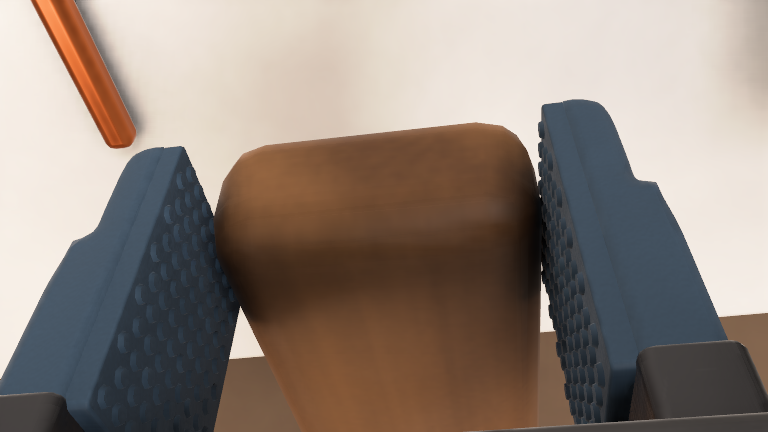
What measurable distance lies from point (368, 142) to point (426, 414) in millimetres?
65

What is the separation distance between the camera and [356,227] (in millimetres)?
118

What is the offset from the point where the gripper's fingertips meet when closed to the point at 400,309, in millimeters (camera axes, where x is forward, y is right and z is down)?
(-2, 5, 19)

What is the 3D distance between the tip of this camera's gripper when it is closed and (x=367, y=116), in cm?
20.7

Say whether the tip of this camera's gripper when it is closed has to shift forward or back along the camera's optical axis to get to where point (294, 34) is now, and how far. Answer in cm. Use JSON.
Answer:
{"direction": "forward", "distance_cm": 17.3}

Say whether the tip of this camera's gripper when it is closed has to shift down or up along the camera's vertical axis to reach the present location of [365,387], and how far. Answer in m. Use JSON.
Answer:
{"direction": "down", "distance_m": 0.038}

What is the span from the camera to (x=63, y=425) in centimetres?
8.4

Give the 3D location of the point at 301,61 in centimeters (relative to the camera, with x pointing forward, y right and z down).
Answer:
(31.3, -3.7, -6.9)

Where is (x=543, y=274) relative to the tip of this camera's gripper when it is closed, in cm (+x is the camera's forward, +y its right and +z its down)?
(0.1, 3.2, 1.3)

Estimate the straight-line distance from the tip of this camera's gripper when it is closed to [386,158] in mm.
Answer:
11

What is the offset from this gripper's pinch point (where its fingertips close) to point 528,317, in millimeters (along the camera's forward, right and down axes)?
(4, 30, 21)

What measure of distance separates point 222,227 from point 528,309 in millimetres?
59

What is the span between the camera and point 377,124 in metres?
0.34

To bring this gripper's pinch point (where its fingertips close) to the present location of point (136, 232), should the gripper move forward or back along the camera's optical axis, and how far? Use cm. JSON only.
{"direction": "back", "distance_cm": 2.5}

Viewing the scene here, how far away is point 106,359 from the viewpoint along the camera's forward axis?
0.294 ft

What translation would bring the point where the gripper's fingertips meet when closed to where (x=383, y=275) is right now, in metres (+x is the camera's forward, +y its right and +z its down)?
(-0.009, 0.002, 0.012)

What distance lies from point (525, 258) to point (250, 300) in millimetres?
50

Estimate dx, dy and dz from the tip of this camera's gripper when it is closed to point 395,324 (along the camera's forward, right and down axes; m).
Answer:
(0.001, 0.004, 0.022)

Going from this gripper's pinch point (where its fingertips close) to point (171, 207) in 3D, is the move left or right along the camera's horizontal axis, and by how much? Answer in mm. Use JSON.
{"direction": "left", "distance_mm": 32}

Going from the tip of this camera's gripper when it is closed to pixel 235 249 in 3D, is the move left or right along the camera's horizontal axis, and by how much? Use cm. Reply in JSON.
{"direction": "left", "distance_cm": 2.4}
